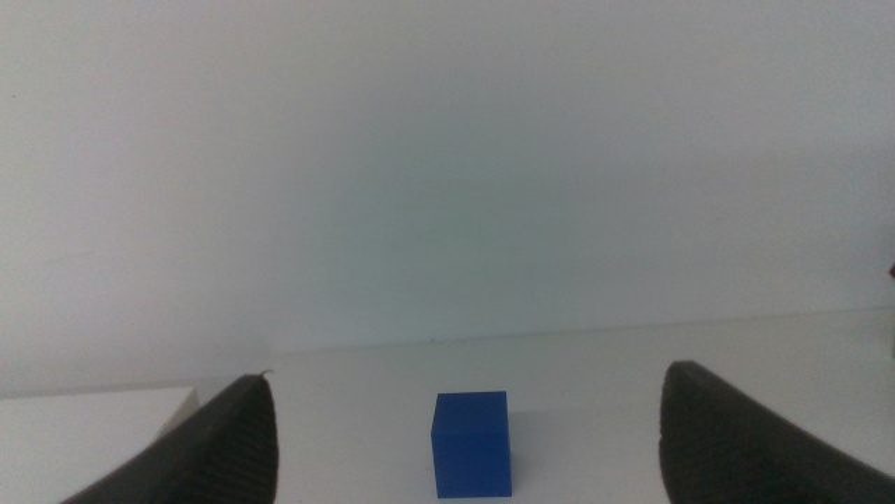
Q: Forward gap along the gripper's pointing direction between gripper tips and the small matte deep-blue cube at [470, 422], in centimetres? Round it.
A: Estimated 25 centimetres.
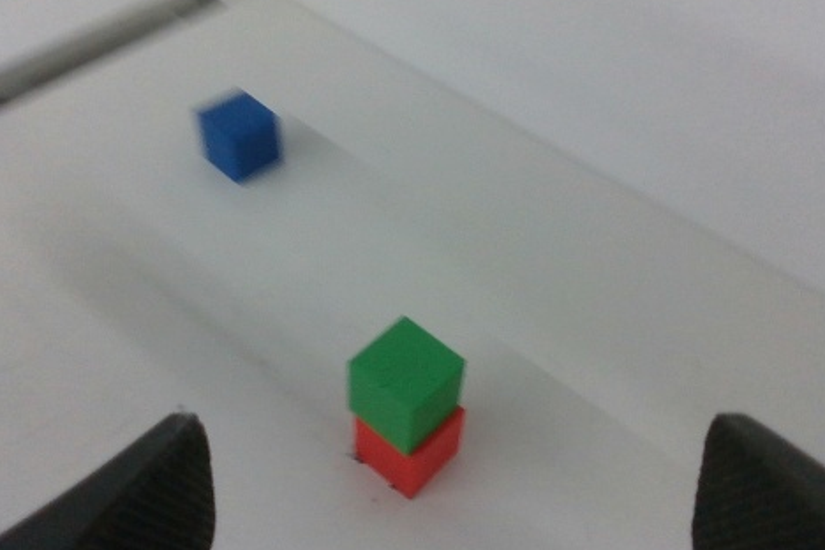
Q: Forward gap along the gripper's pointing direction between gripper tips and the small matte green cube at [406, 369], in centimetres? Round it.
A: Estimated 31 centimetres.
